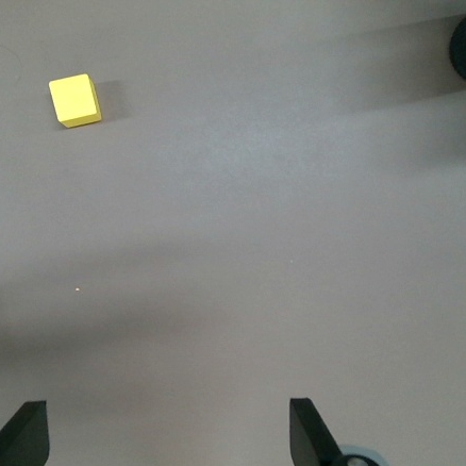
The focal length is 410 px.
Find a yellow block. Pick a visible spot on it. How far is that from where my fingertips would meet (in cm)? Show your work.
Where the fingertips would meet: pixel (169, 406), depth ≈ 16.4 cm
Yellow block: pixel (73, 96), depth ≈ 50.3 cm
Ahead = object depth − fingertip depth = 50.3 − 16.4 = 33.9 cm
Right of the fingertips ≈ -13.9 cm
Down from the fingertips ≈ -25.7 cm
Total distance = √(ahead² + right² + down²) = √(33.9² + (-13.9)² + (-25.7)²) = 44.8 cm
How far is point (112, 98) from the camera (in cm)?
55.2
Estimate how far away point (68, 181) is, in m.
0.57
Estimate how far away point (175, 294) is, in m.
0.59
